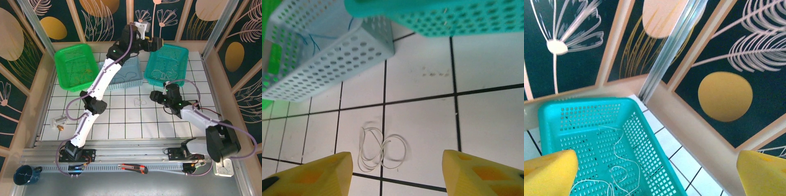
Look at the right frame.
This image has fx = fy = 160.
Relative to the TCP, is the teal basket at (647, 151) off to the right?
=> no
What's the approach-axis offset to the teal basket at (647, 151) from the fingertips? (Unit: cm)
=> approximately 27cm
